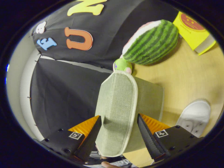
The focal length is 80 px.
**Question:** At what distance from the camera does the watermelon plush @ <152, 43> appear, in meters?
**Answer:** 0.162 m.

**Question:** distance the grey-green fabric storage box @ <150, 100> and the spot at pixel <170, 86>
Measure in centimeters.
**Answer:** 10.3 cm.

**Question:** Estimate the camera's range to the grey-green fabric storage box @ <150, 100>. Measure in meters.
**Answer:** 0.158 m.

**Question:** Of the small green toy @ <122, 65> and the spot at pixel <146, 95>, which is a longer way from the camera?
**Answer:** The small green toy @ <122, 65>.

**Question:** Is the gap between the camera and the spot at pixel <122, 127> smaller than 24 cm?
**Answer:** Yes.

